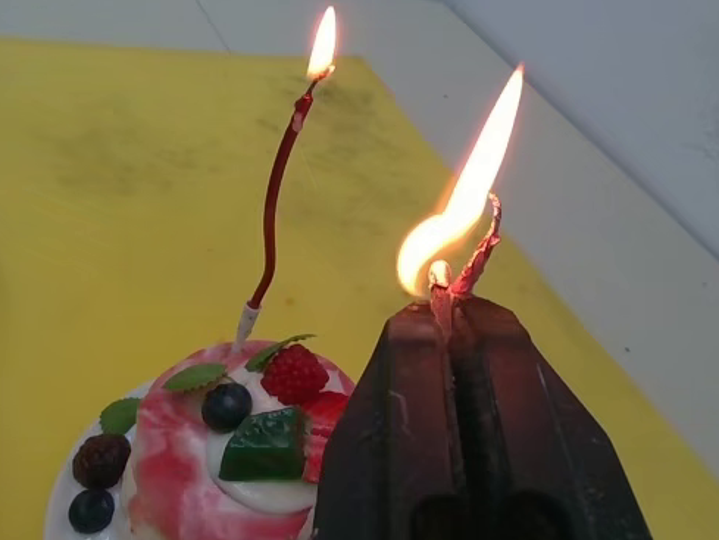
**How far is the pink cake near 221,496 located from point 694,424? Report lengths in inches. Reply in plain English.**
It's about 13.2 inches.

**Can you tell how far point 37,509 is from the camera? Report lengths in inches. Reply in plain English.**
I'd say 8.2 inches.

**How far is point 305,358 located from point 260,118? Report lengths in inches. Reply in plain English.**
I'd say 11.4 inches.

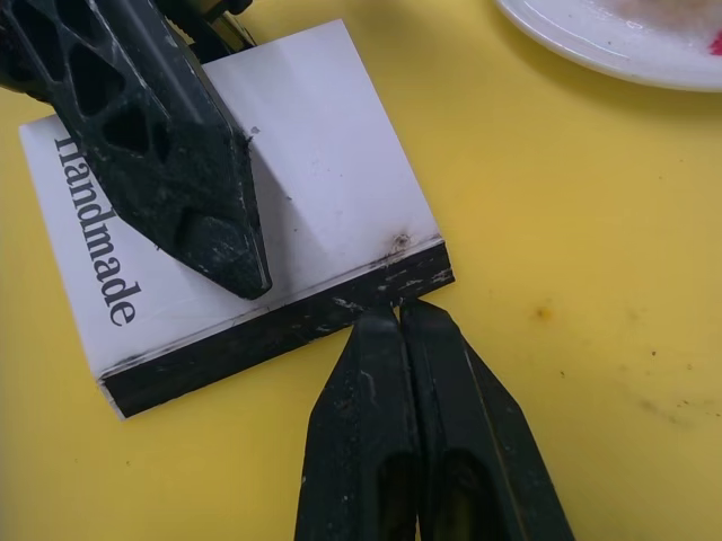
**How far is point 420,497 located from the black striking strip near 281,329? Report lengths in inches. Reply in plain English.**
It's about 1.9 inches.

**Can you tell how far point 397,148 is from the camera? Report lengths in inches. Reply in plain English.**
I'd say 4.2 inches.

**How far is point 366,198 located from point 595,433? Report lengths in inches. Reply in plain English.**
I'd say 2.8 inches.

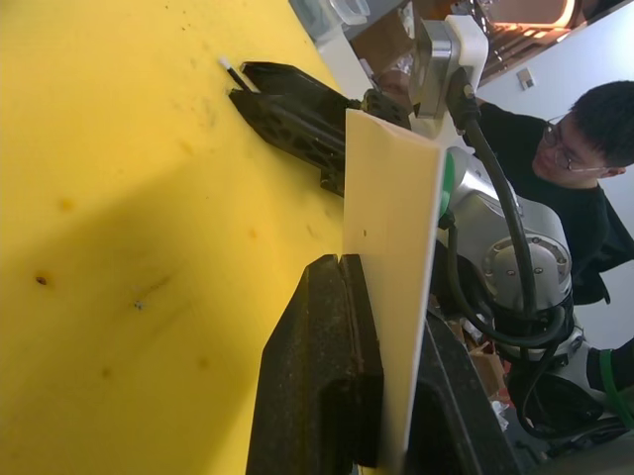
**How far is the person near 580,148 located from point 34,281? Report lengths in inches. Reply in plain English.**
It's about 42.4 inches.

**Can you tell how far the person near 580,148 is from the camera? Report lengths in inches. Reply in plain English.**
I'd say 35.6 inches.

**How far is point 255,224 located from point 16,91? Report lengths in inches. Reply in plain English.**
I'd say 3.9 inches.

